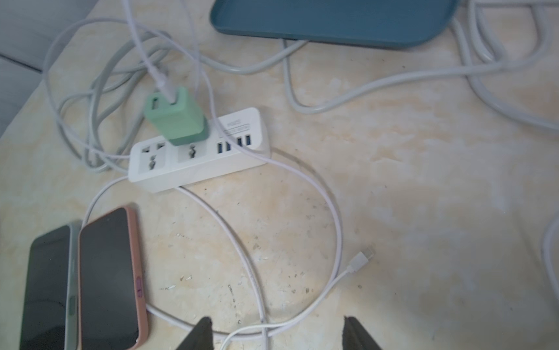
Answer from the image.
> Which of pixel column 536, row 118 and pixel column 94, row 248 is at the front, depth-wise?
Pixel column 536, row 118 is nearer.
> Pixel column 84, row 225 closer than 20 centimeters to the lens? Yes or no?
No
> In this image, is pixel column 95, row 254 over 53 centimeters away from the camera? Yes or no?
No
